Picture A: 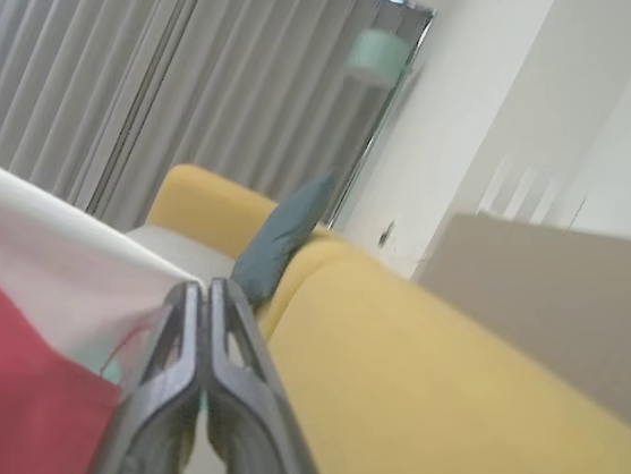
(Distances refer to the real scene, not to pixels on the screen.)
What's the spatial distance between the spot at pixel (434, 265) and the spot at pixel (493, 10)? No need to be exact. 116 cm
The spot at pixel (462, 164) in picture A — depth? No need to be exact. 173 cm
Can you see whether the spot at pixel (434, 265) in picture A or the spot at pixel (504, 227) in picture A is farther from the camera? The spot at pixel (434, 265) in picture A
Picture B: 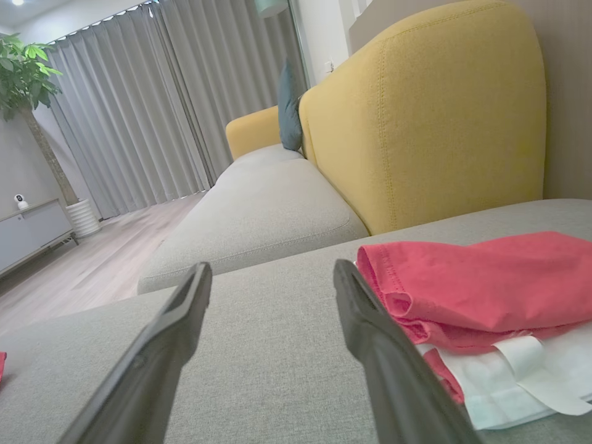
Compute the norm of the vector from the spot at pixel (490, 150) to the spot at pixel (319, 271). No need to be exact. 39 cm
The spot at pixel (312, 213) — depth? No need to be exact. 73 cm
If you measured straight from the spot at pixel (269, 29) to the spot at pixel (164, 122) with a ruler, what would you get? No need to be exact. 154 cm
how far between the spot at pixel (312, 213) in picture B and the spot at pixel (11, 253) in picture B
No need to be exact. 255 cm
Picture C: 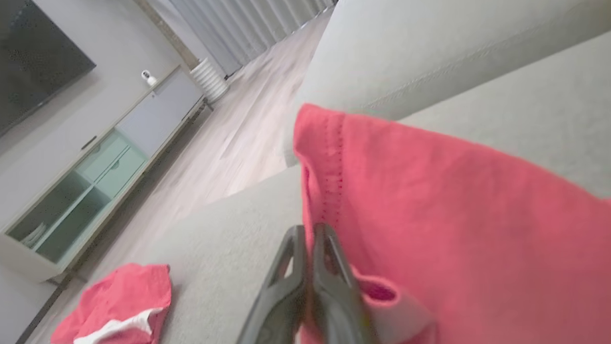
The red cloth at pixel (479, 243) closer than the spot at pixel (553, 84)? Yes
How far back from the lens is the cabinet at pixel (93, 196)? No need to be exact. 206 cm
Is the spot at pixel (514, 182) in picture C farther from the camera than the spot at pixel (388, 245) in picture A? No
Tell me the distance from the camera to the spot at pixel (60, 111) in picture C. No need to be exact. 233 cm
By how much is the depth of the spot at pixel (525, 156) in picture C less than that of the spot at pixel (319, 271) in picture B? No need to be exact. 18 cm
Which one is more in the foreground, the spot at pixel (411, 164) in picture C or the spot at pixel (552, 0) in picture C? The spot at pixel (411, 164) in picture C
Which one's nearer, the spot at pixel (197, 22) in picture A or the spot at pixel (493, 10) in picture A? The spot at pixel (493, 10) in picture A
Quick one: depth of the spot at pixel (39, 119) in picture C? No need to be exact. 220 cm
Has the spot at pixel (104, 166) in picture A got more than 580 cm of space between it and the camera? No
